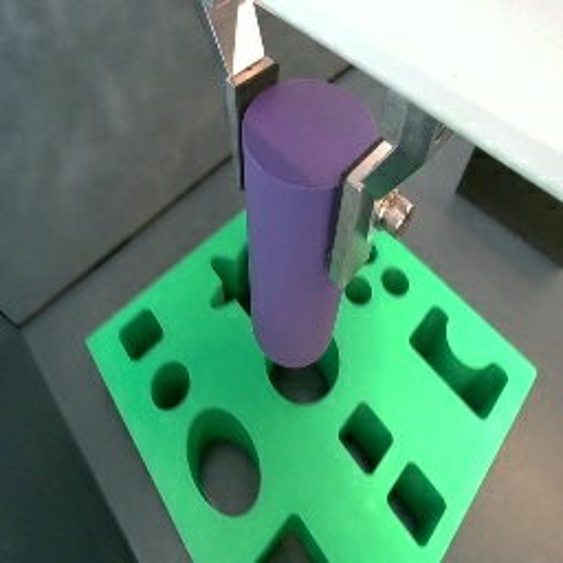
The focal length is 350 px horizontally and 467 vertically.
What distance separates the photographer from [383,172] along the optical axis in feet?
0.359

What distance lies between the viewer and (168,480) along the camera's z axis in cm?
20.6

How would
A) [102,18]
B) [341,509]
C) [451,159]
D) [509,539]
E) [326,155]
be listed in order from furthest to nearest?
1. [451,159]
2. [102,18]
3. [509,539]
4. [341,509]
5. [326,155]

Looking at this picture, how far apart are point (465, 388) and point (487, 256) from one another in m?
0.142

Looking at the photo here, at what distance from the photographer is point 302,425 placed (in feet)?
0.727

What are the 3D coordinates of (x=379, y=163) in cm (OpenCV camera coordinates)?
(3.4, -2.9, 11.1)

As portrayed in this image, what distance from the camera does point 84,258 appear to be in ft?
1.081

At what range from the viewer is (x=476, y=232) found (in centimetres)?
36.7

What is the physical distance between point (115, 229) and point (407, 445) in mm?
299

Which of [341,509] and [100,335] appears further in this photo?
[100,335]

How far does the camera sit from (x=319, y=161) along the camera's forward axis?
12.6 cm

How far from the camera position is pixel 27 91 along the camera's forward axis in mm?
299

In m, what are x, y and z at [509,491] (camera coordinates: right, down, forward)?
(0.173, 0.115, 0.251)

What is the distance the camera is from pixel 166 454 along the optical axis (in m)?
0.213

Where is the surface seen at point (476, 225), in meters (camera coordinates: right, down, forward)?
(0.219, -0.048, 0.371)

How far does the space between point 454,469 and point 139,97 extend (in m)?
0.365

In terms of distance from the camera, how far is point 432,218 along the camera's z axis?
0.375m

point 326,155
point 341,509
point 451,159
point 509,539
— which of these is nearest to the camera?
point 326,155

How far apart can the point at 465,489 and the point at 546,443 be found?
0.382 ft

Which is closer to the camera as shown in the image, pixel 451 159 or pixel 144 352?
pixel 144 352

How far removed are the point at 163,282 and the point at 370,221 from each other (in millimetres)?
195

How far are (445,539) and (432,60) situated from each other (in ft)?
0.662

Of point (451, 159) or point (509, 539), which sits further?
point (451, 159)
